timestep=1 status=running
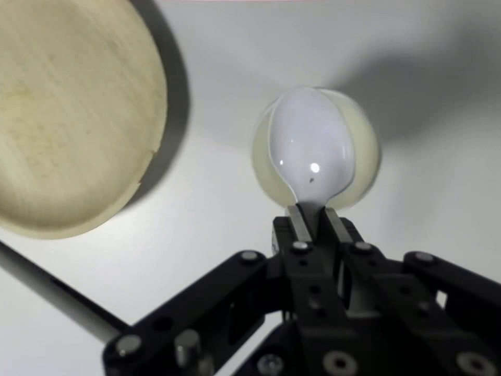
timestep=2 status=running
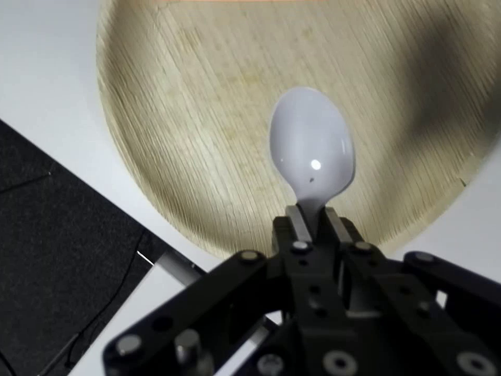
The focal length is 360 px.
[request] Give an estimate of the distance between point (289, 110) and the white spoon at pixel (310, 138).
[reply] ~0.017 metres
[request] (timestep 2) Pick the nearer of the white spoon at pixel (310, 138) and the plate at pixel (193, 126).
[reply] The white spoon is nearer the lens.
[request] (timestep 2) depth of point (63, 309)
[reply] Somewhere near 1.518 metres.
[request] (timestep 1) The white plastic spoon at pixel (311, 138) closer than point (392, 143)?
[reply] yes
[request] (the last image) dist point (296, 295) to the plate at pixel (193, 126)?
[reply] About 0.199 metres.
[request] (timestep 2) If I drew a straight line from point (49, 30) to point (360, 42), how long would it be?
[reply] Roughly 0.229 metres in a straight line.
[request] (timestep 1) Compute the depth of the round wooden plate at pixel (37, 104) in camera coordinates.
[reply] Approximately 0.324 metres.
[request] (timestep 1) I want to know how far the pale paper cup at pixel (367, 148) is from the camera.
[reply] Depth: 0.209 metres.
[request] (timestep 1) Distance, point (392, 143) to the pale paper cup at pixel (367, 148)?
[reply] They're about 0.098 metres apart.
